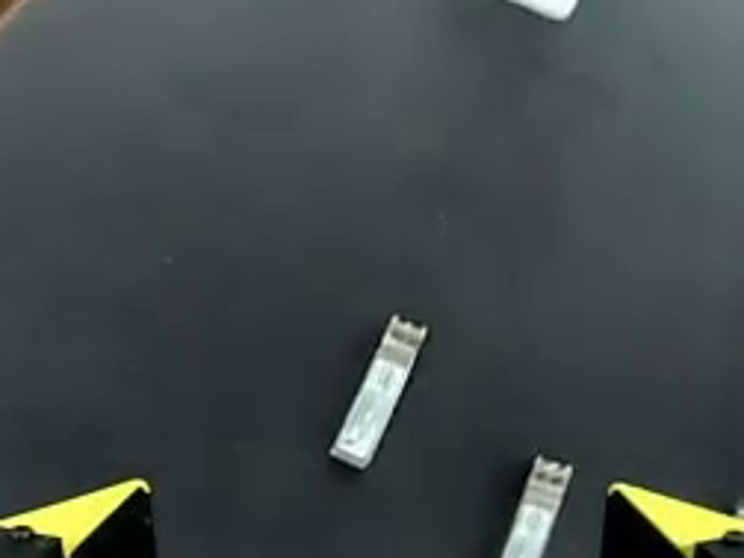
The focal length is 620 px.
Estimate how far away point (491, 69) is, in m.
0.292
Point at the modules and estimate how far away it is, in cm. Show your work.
Pixel: (376, 391)
Opposite edges: (346, 466), (411, 323)
Apparent size = √((411 − 346)² + (466 − 323)²) = 157 px
Real size ≈ 5.8 cm
Depth = focal length × real size ÷ apparent size = 620 × 5.8 ÷ 157 = 22.9 cm
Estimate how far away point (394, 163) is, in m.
0.267
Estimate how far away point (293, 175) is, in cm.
26.3
